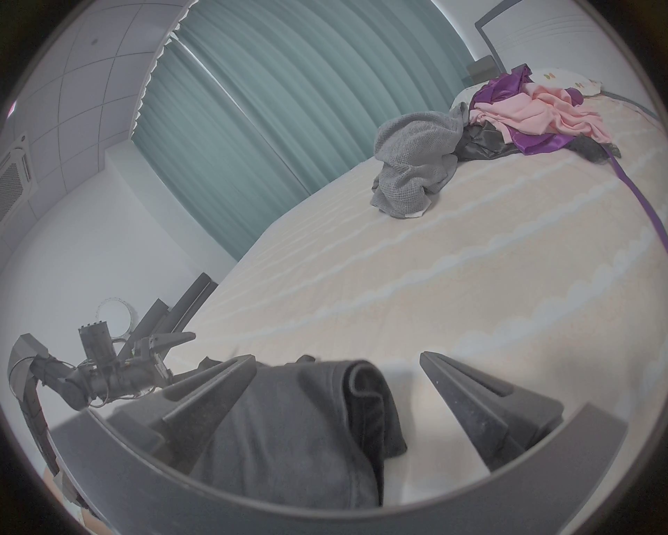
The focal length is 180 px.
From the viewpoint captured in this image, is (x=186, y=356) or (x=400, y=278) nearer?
(x=400, y=278)

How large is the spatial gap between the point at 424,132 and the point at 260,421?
0.401 metres

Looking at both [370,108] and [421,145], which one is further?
[370,108]

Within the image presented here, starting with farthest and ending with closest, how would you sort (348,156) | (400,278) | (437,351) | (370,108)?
1. (348,156)
2. (370,108)
3. (400,278)
4. (437,351)

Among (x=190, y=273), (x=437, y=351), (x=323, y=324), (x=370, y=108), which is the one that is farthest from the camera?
(x=190, y=273)

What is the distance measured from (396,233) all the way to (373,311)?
11.7 centimetres

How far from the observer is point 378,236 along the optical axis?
25.1cm

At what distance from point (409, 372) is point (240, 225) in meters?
2.362

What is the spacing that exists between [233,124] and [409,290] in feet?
6.366

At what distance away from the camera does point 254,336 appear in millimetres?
263

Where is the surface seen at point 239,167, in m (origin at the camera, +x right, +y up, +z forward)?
(-0.939, 0.992, 1.528)

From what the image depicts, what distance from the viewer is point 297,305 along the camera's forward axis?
25.3 centimetres

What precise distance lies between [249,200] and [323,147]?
99.0 centimetres

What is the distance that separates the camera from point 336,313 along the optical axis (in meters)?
0.191

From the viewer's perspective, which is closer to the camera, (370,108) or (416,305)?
(416,305)

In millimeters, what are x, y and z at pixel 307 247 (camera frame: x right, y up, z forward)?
(-61, 47, 412)

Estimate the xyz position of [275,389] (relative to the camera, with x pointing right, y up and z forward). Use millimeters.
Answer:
(-48, -101, 128)

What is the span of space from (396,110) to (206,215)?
2.409m

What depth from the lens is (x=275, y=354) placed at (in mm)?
202

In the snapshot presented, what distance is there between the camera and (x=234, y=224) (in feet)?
6.757

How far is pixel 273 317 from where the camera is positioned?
27.0 cm

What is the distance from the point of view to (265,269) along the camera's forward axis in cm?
50.4

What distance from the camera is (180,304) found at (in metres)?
1.726
